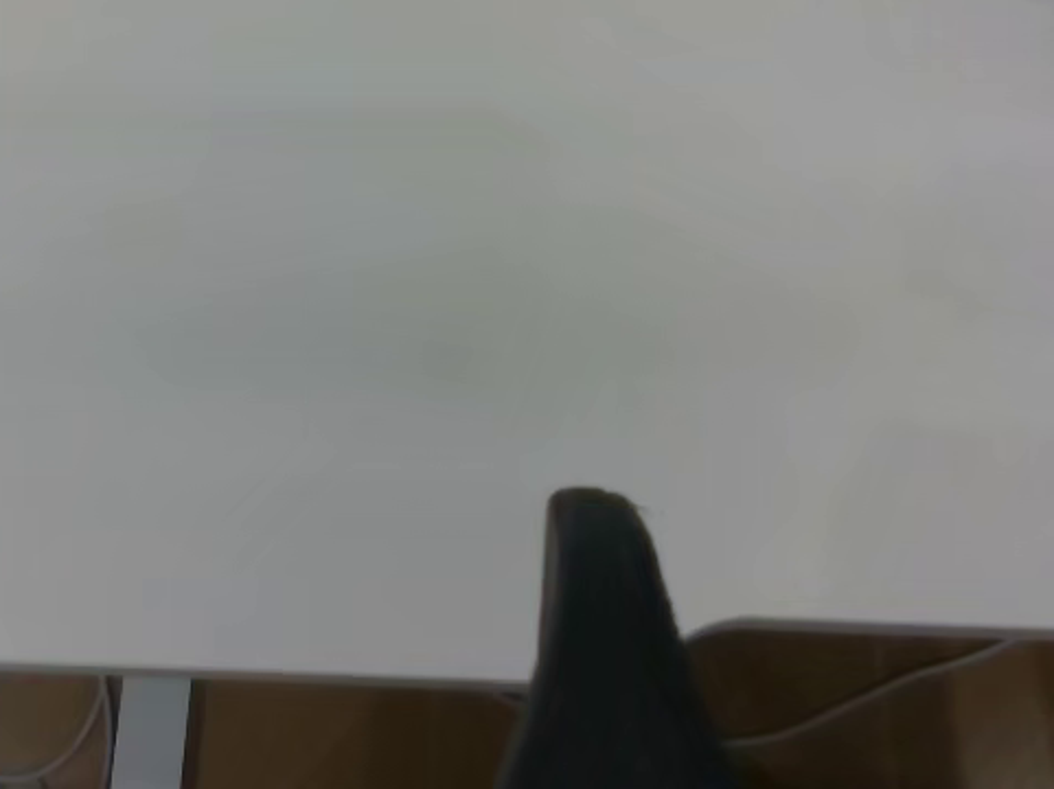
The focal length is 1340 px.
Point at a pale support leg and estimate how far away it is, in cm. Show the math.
Position in the image: (150, 737)
Endpoints: (120, 730), (185, 737)
Size in the image = sqrt((185 - 120)^2 + (737 - 730)^2) = 65 px
Real size ≈ 6.0 cm
Distance = focal length * real size / size in the image = 1340 * 6.0 / 65 = 123.7 cm
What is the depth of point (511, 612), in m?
0.46
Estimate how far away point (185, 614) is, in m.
0.46
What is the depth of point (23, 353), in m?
0.50
